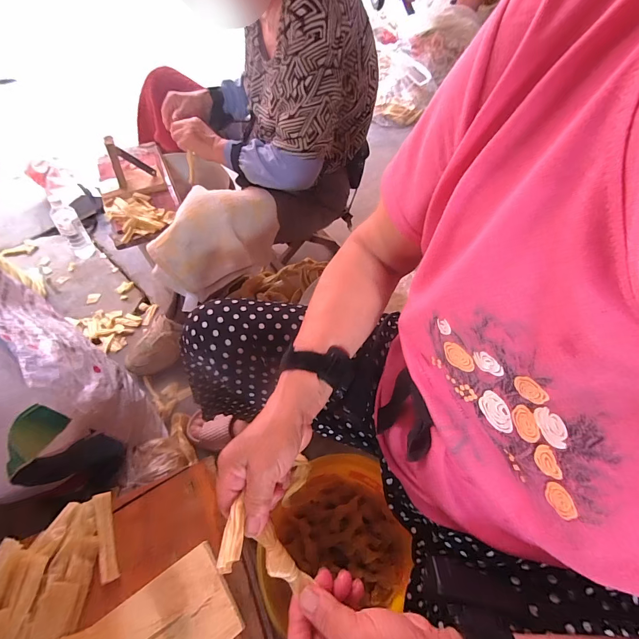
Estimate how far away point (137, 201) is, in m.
0.727
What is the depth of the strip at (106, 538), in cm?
32.1
